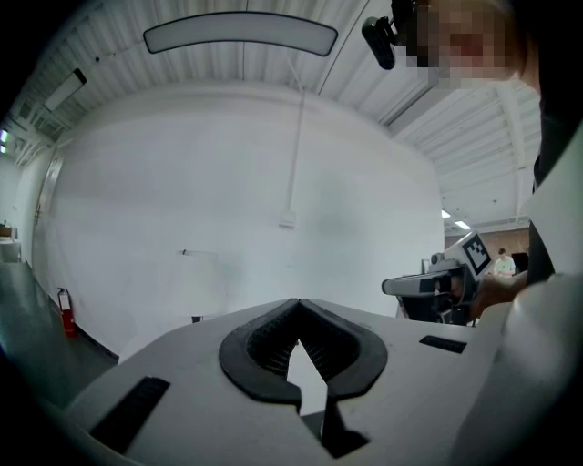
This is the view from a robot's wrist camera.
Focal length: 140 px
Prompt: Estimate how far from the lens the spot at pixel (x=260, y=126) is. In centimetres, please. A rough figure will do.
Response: Somewhere near 81 centimetres.

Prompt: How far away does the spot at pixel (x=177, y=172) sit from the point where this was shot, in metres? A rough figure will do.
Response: I'd say 0.65 metres.

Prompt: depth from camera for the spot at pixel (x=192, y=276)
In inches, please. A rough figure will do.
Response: That's 13 inches.

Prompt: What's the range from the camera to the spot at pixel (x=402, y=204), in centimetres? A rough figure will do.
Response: Roughly 104 centimetres from the viewpoint.

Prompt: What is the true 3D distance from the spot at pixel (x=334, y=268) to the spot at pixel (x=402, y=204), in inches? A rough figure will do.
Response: Around 35 inches, point to point.

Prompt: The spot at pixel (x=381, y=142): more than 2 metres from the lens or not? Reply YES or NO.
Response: NO

